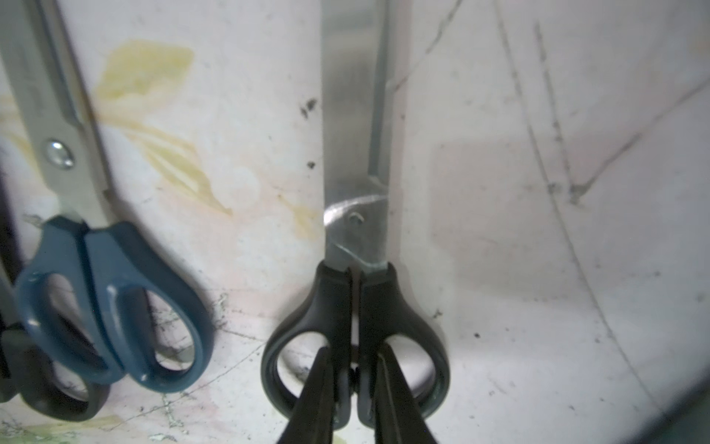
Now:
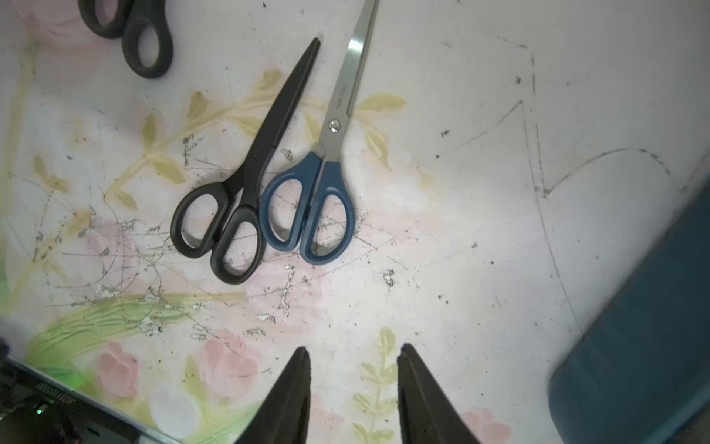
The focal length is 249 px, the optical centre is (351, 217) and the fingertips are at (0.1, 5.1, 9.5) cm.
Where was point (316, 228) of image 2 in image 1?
[158, 330]
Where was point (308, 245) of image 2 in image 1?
[151, 365]
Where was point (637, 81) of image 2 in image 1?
out of view
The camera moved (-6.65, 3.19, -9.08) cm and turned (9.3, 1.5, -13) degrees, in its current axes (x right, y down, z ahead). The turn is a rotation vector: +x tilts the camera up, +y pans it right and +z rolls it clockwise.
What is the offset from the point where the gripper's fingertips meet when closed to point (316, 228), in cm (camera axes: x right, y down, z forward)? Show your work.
In image 1: (158, 330)
Lens distortion: small
With the camera's turn undone = (158, 330) rotated by (-9.3, -1.5, 13) degrees = (104, 332)
Shift in x = 104 - 316 = -212 px
Pixels from centre = 104 - 351 = -247 px
Depth = (focal length · move right - pixels from centre · move ahead) / shift = (249 · (-6.65) - (-247) · (-9.08)) / (-212) = (-1655.85 - 2242.76) / (-212) = -3898.61 / (-212) = 18.4 cm
Right of the camera = (x - centre x) · depth / focal length = (316 - 351) · 18.4 / 249 = -2.6 cm
Down from the camera = (y - centre y) · depth / focal length = (228 - 217) · 18.4 / 249 = 0.8 cm
Offset = (right, down, depth) - fingertips = (-2.6, 0.8, 18.4) - (0.1, 5.1, 9.5) = (-2.7, -4.3, 8.9) cm
Between the fingers? no
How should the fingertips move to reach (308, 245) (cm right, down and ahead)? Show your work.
In image 1: (151, 365)
Lens distortion: small
With the camera's turn undone = (151, 365) rotated by (-9.3, -1.5, 13) degrees = (81, 371)
Shift in x = 81 - 308 = -227 px
Pixels from centre = 81 - 351 = -270 px
Depth = (focal length · move right - pixels from centre · move ahead) / shift = (249 · (-6.65) - (-270) · (-9.08)) / (-227) = (-1655.85 - 2451.6) / (-227) = -4107.45 / (-227) = 18.1 cm
Right of the camera = (x - centre x) · depth / focal length = (308 - 351) · 18.1 / 249 = -3.1 cm
Down from the camera = (y - centre y) · depth / focal length = (245 - 217) · 18.1 / 249 = 2.0 cm
Offset = (right, down, depth) - fingertips = (-3.1, 2.0, 18.1) - (0.1, 5.1, 9.5) = (-3.2, -3.1, 8.6) cm
Between the fingers? no
